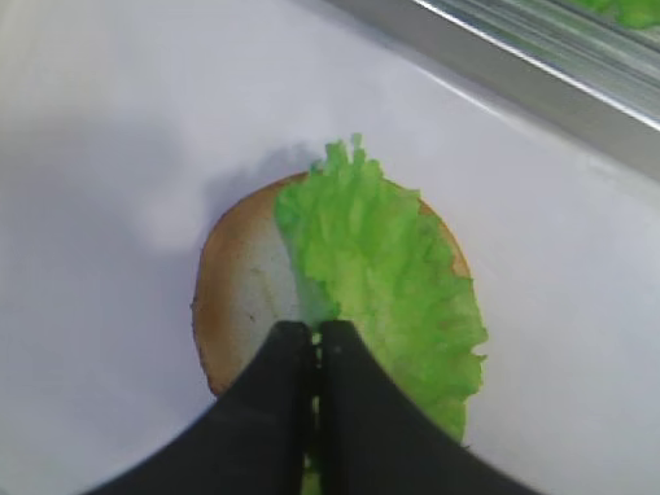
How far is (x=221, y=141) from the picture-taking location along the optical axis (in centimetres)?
22.9

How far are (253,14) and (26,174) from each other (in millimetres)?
107

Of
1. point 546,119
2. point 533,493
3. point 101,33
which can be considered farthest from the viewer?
point 101,33

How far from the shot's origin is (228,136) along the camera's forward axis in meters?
0.228

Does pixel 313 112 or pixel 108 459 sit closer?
pixel 313 112

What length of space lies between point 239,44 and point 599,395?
173 millimetres

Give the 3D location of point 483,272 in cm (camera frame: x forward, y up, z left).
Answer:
(21.8, -0.9, -5.2)

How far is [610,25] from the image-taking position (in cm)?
14.6

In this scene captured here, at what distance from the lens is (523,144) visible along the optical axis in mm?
212

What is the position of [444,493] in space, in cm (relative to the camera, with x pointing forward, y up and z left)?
(6.2, -2.4, -1.1)

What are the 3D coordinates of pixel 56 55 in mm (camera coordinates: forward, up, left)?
(237, 73, 103)

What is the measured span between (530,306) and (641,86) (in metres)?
0.079

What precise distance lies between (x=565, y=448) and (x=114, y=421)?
16.5 centimetres

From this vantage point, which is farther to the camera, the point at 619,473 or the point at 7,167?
the point at 7,167

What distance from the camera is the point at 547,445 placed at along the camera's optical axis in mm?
219

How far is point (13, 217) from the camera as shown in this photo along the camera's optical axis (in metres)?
0.246

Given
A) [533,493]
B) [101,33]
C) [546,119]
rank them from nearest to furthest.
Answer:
[533,493], [546,119], [101,33]

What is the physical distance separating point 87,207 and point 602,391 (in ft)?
0.640

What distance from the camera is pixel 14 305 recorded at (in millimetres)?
249

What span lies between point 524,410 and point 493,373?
0.016 meters

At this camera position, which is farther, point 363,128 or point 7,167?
point 7,167

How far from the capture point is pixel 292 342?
4.21 inches

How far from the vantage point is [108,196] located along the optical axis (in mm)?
238
